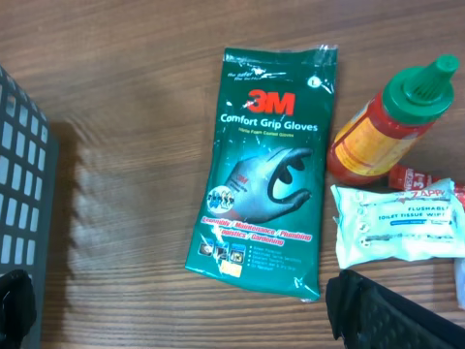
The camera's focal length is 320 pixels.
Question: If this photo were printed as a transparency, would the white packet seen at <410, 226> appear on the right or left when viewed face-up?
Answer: right

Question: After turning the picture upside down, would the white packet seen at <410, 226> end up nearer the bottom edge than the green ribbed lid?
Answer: no

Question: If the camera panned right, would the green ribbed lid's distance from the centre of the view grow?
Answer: no

